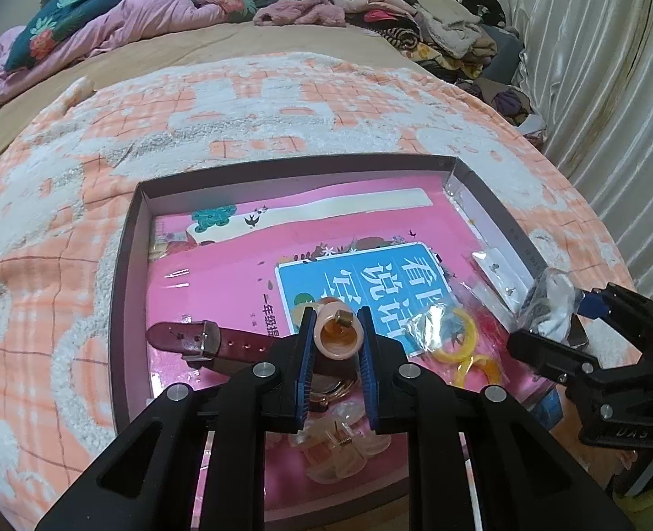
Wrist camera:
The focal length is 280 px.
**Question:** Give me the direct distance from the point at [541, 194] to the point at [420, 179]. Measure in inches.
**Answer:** Approximately 9.5 in.

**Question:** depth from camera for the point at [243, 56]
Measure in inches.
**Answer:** Roughly 18.7 in from the viewpoint.

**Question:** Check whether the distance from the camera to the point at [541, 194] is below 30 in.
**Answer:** yes

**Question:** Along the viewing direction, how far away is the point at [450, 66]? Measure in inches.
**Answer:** That's 46.8 in.

